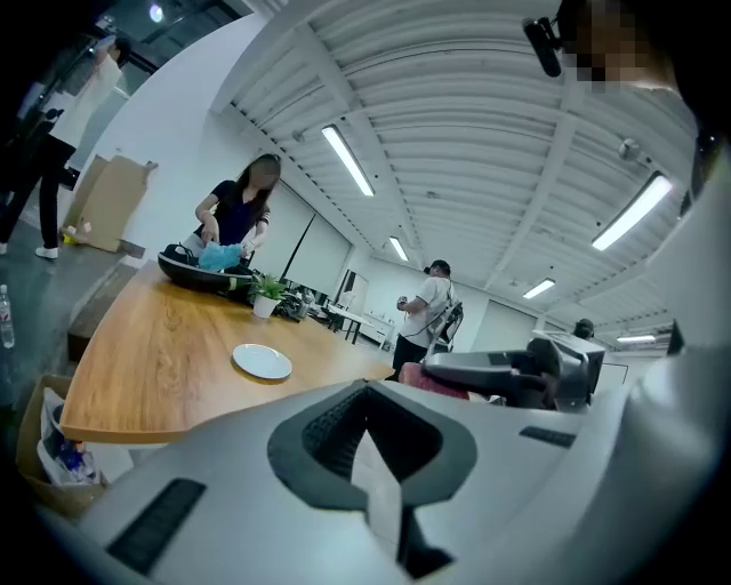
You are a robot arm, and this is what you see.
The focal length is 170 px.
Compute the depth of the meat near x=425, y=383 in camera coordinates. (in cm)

~14.7 centimetres

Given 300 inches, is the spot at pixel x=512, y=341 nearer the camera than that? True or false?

true

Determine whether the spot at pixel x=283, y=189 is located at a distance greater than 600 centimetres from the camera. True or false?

false

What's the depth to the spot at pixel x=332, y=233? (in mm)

~4516 millimetres

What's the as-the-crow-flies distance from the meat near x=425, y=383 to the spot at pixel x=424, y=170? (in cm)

~266.8 centimetres

